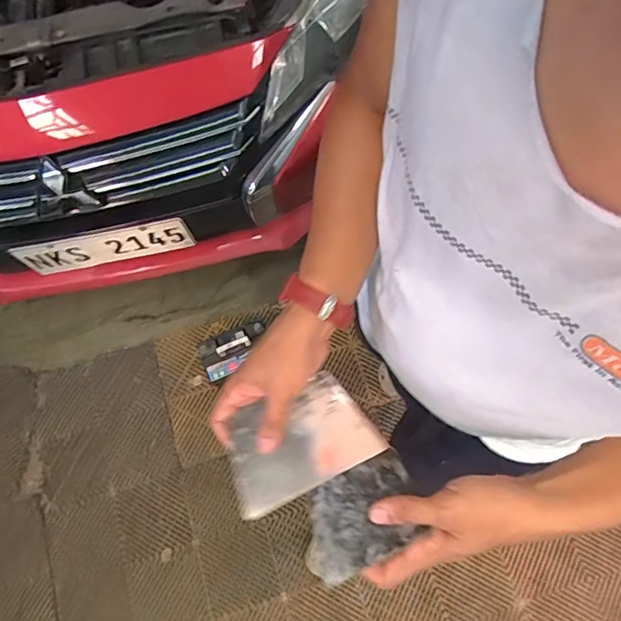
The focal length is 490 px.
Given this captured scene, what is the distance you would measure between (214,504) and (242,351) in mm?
461

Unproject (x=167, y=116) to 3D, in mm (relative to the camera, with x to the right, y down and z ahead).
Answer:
(-298, -404, 1017)

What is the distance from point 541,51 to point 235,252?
116.5 cm

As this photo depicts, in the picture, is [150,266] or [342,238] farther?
[150,266]

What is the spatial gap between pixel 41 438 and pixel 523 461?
1398mm

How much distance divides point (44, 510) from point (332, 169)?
4.702ft

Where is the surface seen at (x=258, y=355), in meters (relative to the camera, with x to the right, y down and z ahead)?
(-0.050, 0.044, 0.470)

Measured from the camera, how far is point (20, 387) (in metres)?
1.501

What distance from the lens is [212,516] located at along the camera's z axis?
138.9cm

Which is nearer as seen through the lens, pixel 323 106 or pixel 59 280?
pixel 323 106

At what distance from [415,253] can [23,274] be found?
50.28 inches

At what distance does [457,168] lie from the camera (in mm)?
285

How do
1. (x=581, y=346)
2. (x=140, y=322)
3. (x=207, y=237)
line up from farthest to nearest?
1. (x=140, y=322)
2. (x=207, y=237)
3. (x=581, y=346)

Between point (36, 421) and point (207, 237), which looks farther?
point (36, 421)

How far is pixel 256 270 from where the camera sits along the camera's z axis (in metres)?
1.618

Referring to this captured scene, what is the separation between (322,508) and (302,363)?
0.439ft

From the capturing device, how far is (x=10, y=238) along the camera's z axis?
1.040 metres

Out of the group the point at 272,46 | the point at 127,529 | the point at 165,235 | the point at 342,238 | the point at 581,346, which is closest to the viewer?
the point at 581,346

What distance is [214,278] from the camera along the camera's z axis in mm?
1596

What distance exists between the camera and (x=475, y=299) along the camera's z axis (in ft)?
1.125

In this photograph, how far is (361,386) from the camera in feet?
4.826

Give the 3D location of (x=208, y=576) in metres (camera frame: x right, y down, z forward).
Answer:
(-0.284, 0.739, 1.352)

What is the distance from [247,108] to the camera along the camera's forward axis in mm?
934
